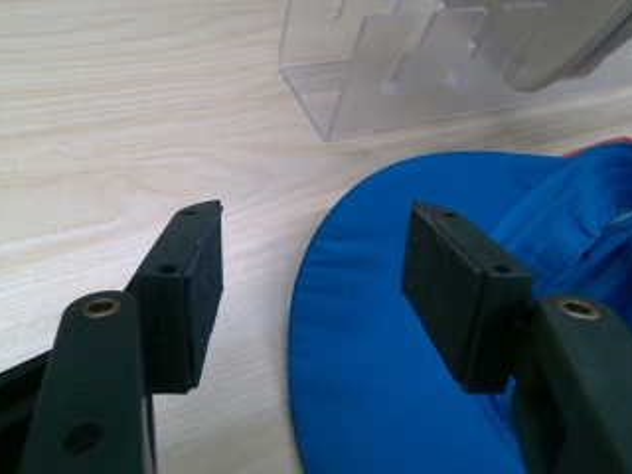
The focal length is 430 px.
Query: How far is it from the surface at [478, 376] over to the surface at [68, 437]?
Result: 6.7 cm
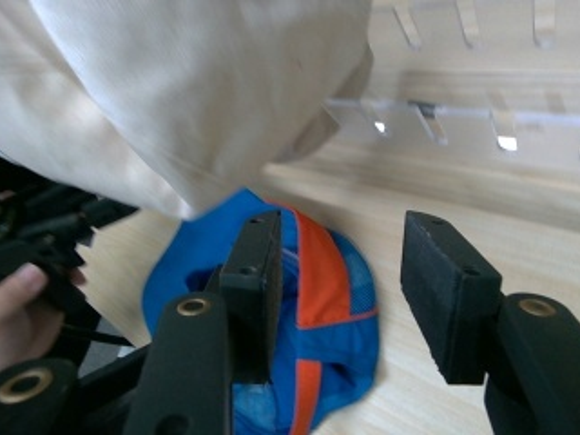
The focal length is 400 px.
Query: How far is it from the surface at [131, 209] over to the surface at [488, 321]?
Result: 29.5 cm
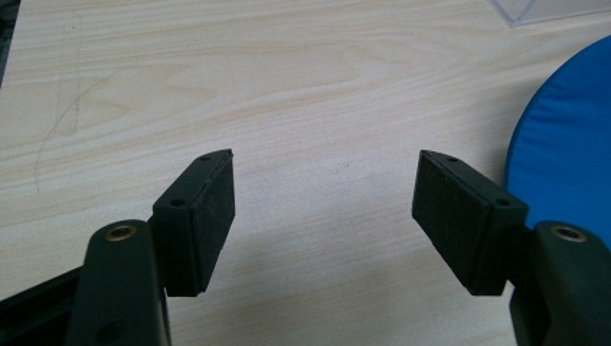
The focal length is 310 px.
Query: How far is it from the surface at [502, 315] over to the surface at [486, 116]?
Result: 9.4 cm
